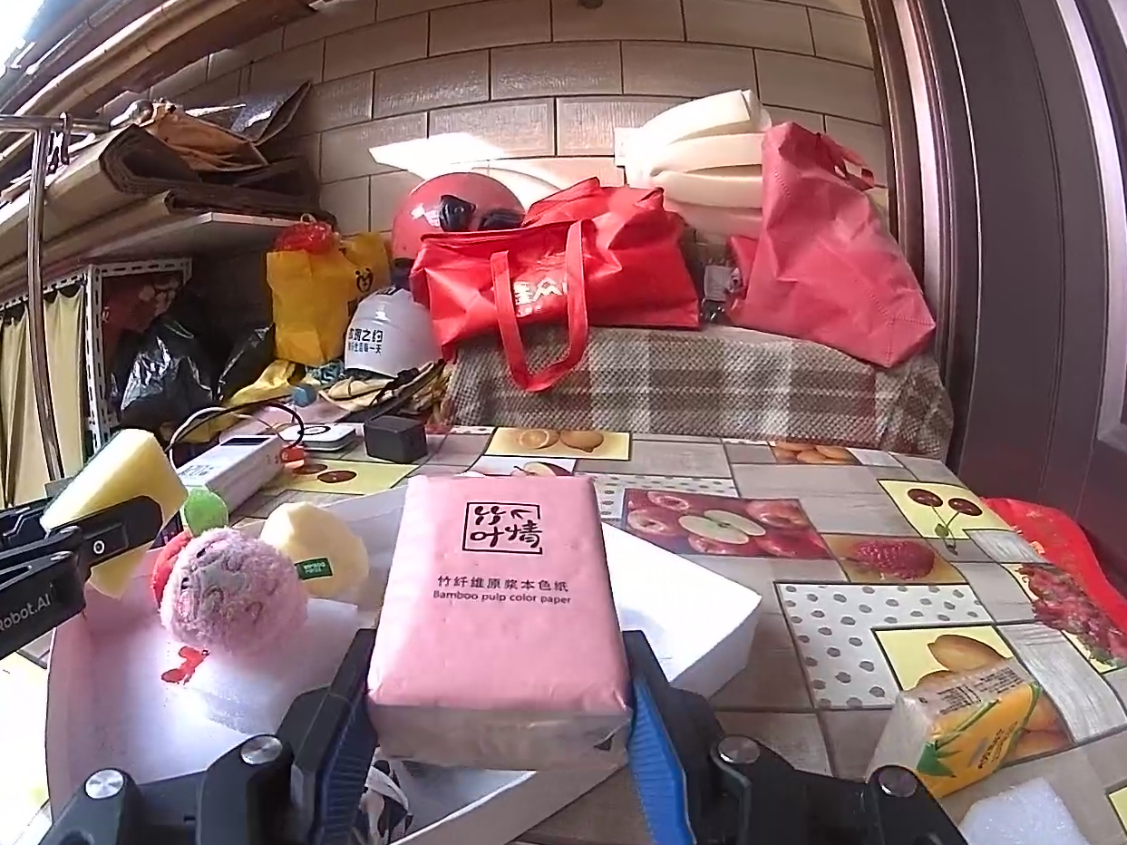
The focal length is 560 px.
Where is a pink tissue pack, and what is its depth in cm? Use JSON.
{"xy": [499, 663], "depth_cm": 10.0}
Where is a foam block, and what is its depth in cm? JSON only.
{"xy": [131, 467], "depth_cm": 18.9}
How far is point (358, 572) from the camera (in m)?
0.321
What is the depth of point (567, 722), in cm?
9.5
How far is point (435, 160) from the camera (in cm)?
102.3
